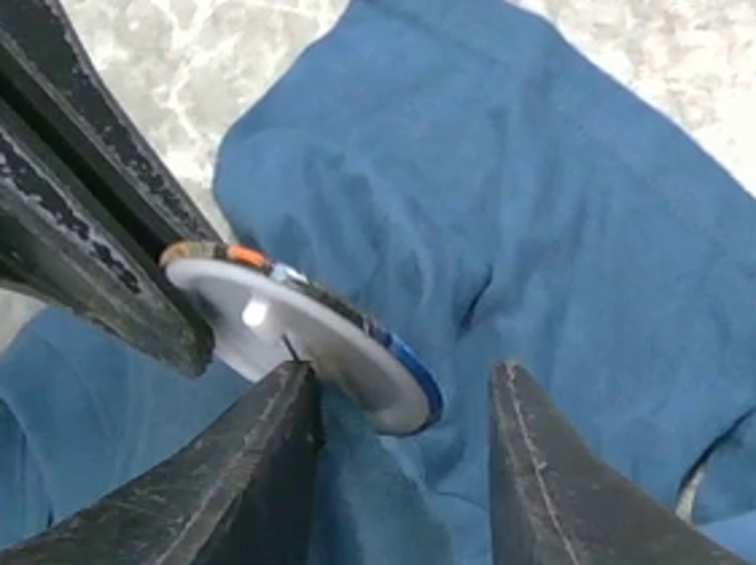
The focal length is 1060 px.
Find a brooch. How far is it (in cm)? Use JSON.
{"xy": [324, 351], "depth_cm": 14.2}
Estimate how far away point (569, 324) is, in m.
0.29
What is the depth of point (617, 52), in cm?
32.4
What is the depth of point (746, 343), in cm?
27.9
